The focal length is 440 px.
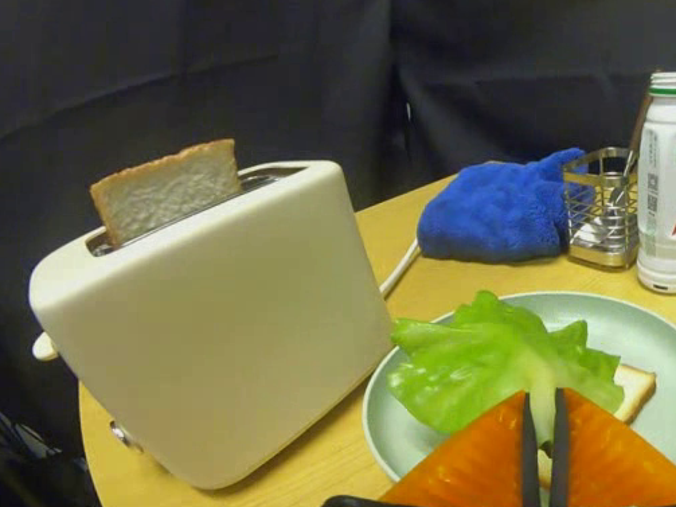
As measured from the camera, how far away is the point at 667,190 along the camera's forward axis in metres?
0.24

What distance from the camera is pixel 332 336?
0.28 metres

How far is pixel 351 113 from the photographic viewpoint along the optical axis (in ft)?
3.33

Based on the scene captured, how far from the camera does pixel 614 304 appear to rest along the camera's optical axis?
0.840ft

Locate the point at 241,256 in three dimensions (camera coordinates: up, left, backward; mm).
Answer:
(-2, 54, -236)

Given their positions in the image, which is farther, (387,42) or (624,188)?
(387,42)

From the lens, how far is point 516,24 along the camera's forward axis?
25.85 inches

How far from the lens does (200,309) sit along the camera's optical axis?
0.737ft

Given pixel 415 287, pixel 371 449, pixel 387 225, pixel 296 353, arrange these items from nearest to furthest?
pixel 371 449
pixel 296 353
pixel 415 287
pixel 387 225

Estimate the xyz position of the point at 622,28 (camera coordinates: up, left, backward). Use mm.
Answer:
(405, -395, -485)

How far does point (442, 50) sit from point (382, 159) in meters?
0.35

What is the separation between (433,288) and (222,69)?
725 millimetres

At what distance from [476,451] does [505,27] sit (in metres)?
0.83

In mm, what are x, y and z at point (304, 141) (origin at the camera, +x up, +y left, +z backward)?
(282, 91, -992)

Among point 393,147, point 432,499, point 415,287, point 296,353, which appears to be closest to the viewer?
point 432,499

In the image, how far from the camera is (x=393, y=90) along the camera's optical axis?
3.426ft

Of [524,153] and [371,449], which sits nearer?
[371,449]

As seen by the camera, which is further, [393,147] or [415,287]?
[393,147]

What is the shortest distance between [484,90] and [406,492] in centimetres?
87.2

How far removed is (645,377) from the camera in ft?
0.63

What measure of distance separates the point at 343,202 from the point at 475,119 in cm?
70.0

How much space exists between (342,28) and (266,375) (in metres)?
0.93

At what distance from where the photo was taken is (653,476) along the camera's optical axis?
0.233 ft
